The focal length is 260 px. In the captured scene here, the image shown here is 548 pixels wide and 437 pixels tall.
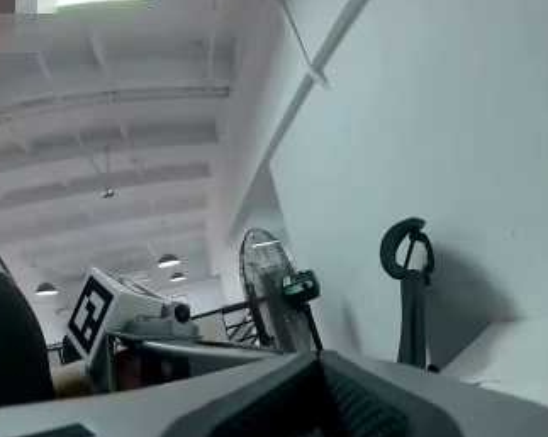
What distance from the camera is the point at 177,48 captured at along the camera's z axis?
2247mm

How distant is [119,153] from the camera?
3437mm

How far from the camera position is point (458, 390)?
6.1 centimetres

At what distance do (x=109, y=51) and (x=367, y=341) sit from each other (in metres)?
3.144

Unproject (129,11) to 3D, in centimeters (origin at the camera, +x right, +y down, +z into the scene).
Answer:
(-127.6, -169.6, 171.4)

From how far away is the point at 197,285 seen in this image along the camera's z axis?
6.177 metres

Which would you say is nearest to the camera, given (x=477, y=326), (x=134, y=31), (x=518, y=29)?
(x=518, y=29)

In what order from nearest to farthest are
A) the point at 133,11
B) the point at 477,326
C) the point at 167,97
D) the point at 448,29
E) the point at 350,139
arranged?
1. the point at 448,29
2. the point at 477,326
3. the point at 350,139
4. the point at 133,11
5. the point at 167,97

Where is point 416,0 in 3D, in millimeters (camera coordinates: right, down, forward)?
(454, -764, 631)

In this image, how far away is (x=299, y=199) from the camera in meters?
1.713

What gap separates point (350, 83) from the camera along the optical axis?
3.429 ft

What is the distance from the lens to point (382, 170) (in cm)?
95.6

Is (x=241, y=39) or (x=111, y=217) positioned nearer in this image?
(x=241, y=39)

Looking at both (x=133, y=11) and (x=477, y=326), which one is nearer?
(x=477, y=326)

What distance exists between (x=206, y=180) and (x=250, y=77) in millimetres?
2985

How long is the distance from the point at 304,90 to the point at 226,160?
2141 millimetres

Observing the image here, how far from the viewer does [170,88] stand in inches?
99.23

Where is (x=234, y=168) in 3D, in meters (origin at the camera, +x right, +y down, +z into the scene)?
(-0.467, -0.586, 3.022)

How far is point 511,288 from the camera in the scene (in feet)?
1.696

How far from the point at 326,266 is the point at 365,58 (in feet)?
3.750

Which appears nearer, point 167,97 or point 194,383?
point 194,383

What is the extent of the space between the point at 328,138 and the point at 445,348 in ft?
3.650

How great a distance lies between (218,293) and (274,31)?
5673 mm
